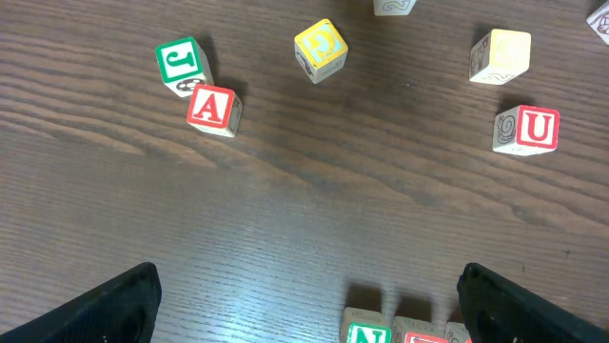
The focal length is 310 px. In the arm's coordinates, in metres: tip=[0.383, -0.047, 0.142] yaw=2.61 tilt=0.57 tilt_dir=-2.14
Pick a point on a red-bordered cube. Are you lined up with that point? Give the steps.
Red-bordered cube: pixel (214, 110)
Spot straight below the gripper: (301, 235)
Offset right in the image ≈ -0.063 m
Offset up in the image ≈ 0.091 m
Image right, in the arm's axes = (cos(yaw), sin(yaw)) = (cos(2.61), sin(2.61)) = (-0.862, 0.507)
Image up, in the arm's axes = (-sin(yaw), cos(yaw)) = (-0.507, -0.862)
Move = offset right × image right + offset up × image up = -0.063 × (-0.862, 0.507) + 0.091 × (-0.507, -0.862) = (0.008, -0.110) m
Target = tip + move = (0.383, -0.047) + (0.008, -0.110) = (0.391, -0.157) m
Distance to move = √(0.008² + (-0.110)²) = 0.110 m
Lined up (within 0.02 m)? 0.110 ≥ 0.02, so no
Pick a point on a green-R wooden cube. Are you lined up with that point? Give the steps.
Green-R wooden cube: pixel (181, 55)
Spot straight below the gripper: (301, 235)
Offset right in the image ≈ -0.089 m
Offset up in the image ≈ 0.132 m
Image right, in the arm's axes = (cos(yaw), sin(yaw)) = (cos(2.61), sin(2.61)) = (-0.862, 0.507)
Image up, in the arm's axes = (-sin(yaw), cos(yaw)) = (-0.507, -0.862)
Move = offset right × image right + offset up × image up = -0.089 × (-0.862, 0.507) + 0.132 × (-0.507, -0.862) = (0.010, -0.159) m
Target = tip + move = (0.383, -0.047) + (0.010, -0.159) = (0.393, -0.206) m
Distance to move = √(0.010² + (-0.159)²) = 0.159 m
Lined up (within 0.02 m)? 0.159 ≥ 0.02, so no
